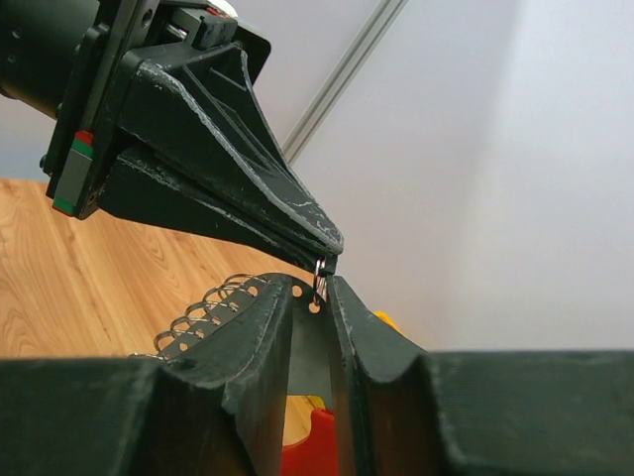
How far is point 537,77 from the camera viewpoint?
0.662m

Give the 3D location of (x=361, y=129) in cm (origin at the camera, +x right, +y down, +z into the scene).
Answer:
(8.7, -21.6, 84.5)

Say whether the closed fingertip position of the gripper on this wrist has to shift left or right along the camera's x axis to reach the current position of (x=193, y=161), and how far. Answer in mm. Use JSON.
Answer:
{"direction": "left", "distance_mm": 30}

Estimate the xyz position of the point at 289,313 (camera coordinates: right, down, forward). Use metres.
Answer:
(-0.009, 0.024, 0.134)

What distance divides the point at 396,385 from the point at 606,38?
2.506 feet

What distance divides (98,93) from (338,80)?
0.785m

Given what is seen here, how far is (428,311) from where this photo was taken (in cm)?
75.4

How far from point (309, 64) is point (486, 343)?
58.7cm

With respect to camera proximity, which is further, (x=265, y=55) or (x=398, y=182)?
(x=398, y=182)

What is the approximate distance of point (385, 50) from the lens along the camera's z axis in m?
0.816

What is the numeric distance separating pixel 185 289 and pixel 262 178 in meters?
0.508

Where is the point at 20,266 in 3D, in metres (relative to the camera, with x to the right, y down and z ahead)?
(-0.338, 0.032, 0.476)

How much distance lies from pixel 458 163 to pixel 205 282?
0.463 meters

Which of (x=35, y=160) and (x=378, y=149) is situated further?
(x=378, y=149)

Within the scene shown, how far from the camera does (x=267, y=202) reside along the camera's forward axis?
0.436 ft

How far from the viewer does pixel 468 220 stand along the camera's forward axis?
0.718 metres

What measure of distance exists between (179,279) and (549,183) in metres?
0.573

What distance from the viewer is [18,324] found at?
428 mm

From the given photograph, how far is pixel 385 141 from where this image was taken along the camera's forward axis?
2.666ft

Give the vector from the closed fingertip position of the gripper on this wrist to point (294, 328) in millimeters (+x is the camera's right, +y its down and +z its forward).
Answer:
(0, 13, -8)

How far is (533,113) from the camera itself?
0.664 meters

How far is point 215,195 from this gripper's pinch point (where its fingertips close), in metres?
0.042

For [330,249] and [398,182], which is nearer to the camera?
[330,249]

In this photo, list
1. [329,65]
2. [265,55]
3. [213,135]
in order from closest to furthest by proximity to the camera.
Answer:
[213,135] → [265,55] → [329,65]

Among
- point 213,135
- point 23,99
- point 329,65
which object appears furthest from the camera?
point 329,65

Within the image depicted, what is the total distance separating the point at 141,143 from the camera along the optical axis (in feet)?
0.442

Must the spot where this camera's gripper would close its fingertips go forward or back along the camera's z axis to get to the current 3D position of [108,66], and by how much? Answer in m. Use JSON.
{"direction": "back", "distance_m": 0.027}
